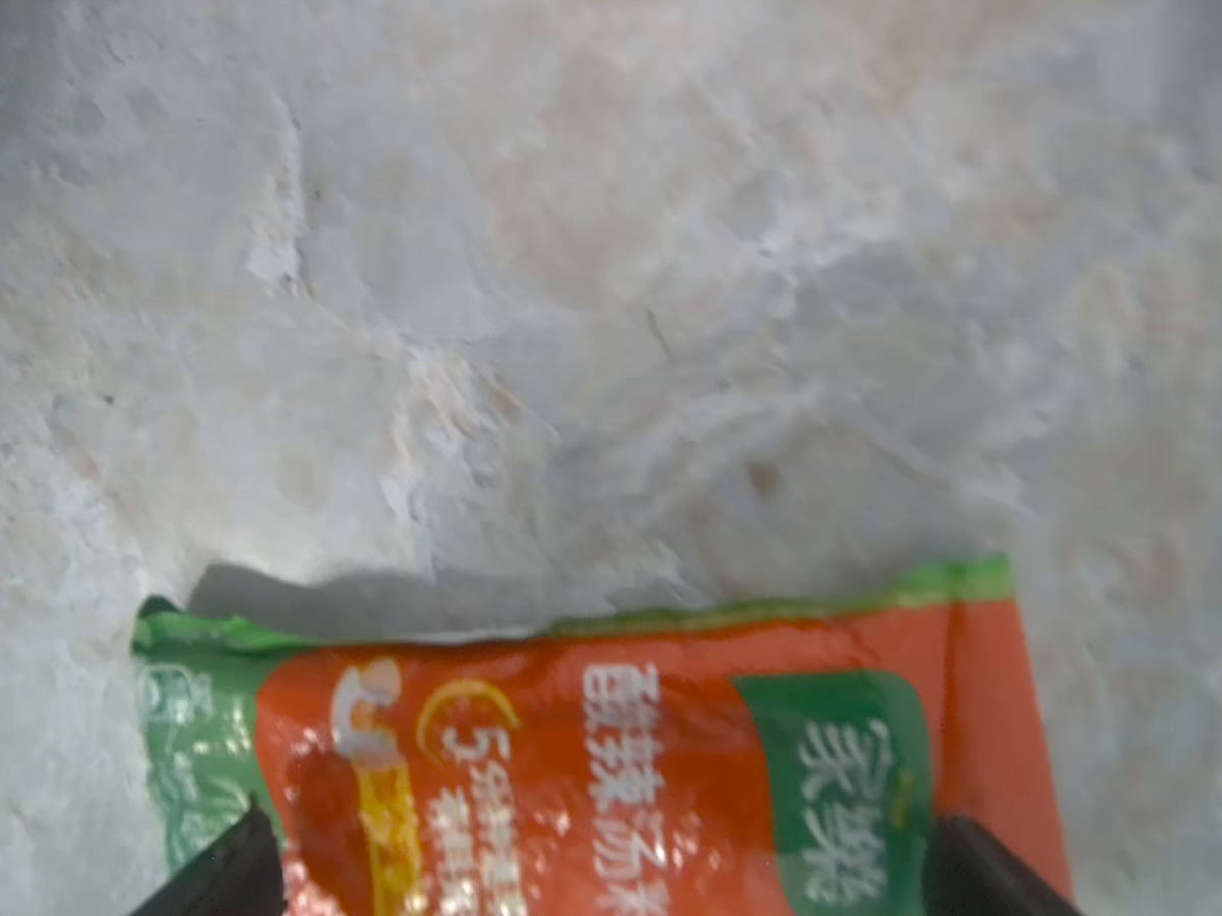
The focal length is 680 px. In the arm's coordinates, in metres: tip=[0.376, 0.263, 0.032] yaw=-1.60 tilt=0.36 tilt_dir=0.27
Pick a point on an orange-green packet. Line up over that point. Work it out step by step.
Orange-green packet: pixel (600, 822)
Going straight down, the gripper lands at: (600, 849)
Error right in the image ≈ 0.000 m
Error up in the image ≈ 0.004 m
Image right, in the arm's axes = (cos(yaw), sin(yaw)) = (cos(-1.60), sin(-1.60)) = (-0.029, -1.000)
Image up, in the arm's axes = (-sin(yaw), cos(yaw)) = (1.000, -0.029)
Move = error right × image right + error up × image up = 0.000 × (-0.029, -1.000) + 0.004 × (1.000, -0.029) = (0.004, 0.000) m
Target = tip + move = (0.376, 0.263) + (0.004, 0.000) = (0.380, 0.263) m
Length of the move = √(0.004² + 0.000²) = 0.004 m
Lined up already (within 0.02 m)? 0.004 < 0.02, so yes
